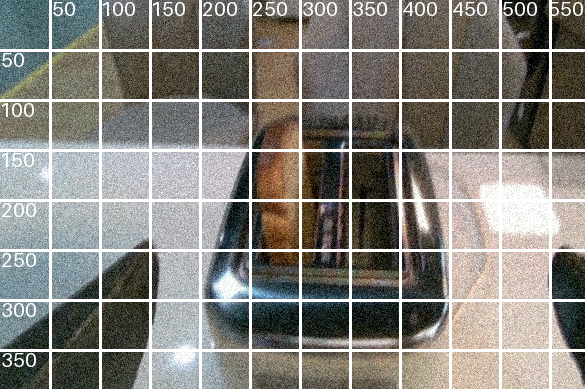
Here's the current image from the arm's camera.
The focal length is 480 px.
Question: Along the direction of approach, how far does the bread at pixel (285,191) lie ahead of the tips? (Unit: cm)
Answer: 20 centimetres.

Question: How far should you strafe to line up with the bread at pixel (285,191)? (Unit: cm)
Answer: Left by 3 centimetres.

